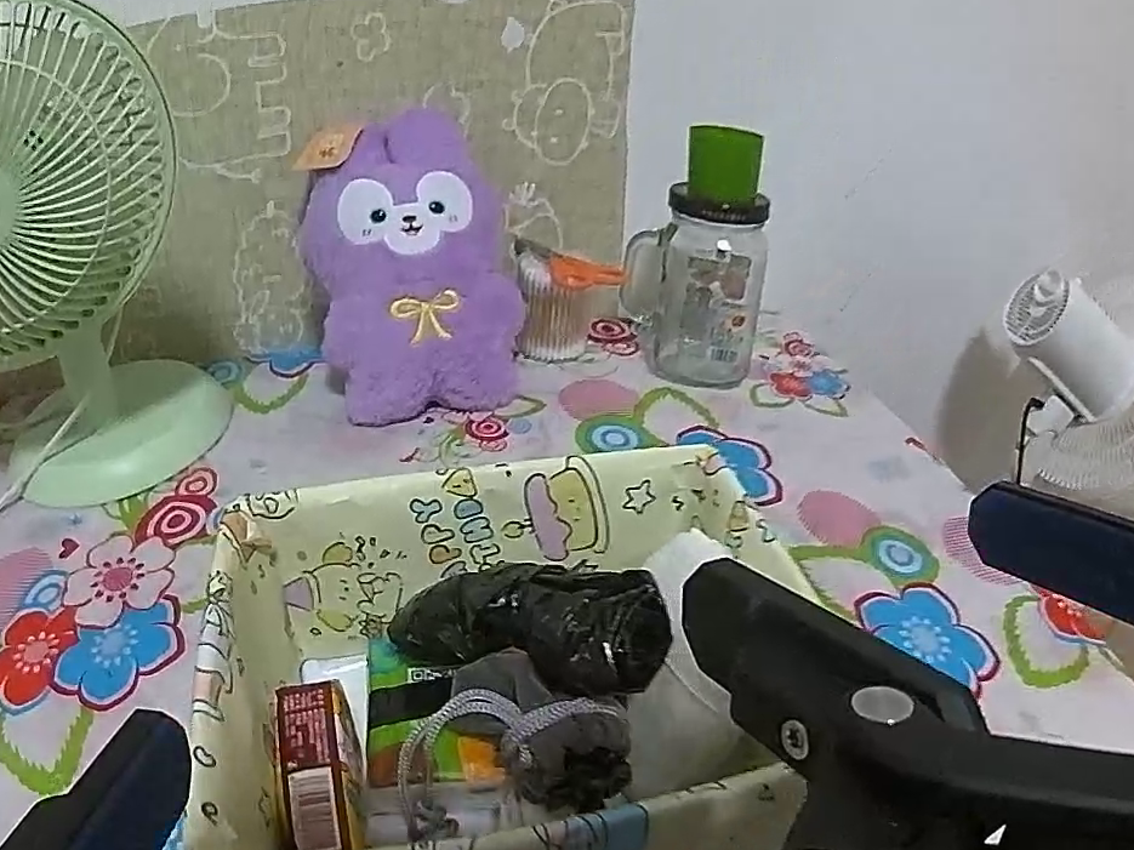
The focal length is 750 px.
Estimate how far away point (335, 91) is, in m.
0.480
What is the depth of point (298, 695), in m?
0.247
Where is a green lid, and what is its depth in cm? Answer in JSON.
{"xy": [727, 166], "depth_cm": 44.2}
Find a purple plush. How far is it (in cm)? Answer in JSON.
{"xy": [414, 277], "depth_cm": 46.0}
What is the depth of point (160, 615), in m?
0.356
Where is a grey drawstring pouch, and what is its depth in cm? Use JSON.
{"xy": [559, 737], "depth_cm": 23.0}
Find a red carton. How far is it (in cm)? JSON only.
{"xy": [317, 762], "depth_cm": 22.3}
